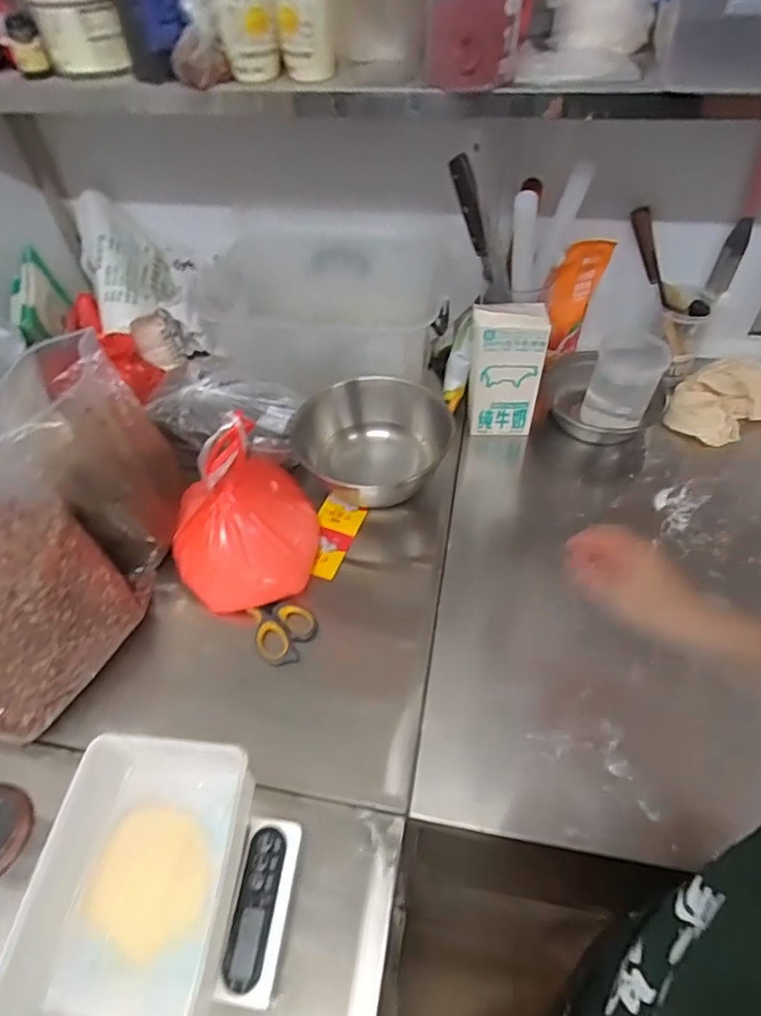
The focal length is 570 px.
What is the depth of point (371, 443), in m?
0.758
